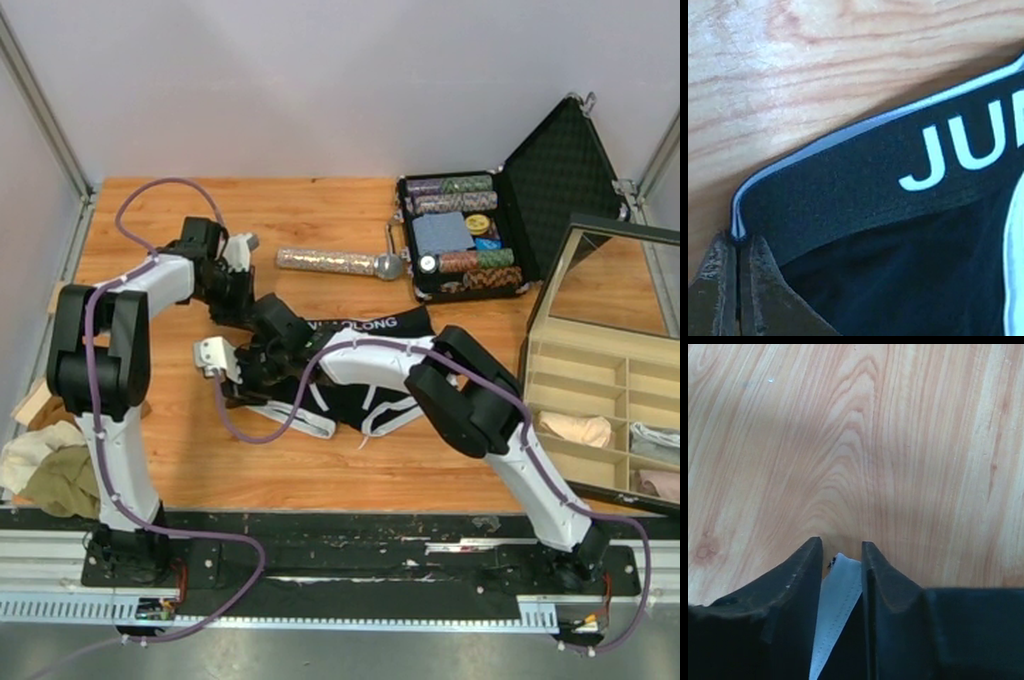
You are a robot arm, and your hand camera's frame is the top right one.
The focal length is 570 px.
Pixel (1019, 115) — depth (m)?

0.181m or so.

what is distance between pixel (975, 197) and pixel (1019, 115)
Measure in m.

The distance is about 0.027m.

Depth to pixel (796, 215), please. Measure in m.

It's roughly 0.155m from the lens.

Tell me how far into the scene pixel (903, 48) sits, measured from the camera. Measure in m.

Its depth is about 0.155m.

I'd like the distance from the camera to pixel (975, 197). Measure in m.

0.184m or so.

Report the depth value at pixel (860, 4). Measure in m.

Depth: 0.143m.

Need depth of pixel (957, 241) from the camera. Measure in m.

Roughly 0.194m.

